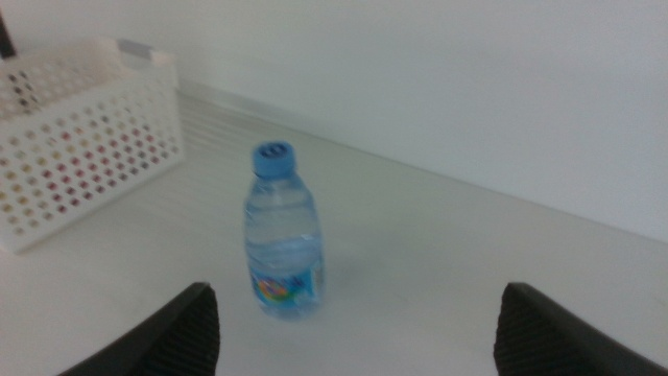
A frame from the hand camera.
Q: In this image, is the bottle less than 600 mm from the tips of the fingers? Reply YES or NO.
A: YES
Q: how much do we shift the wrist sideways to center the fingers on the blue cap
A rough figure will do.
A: Left: 49 mm
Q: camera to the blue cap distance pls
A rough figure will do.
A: 332 mm
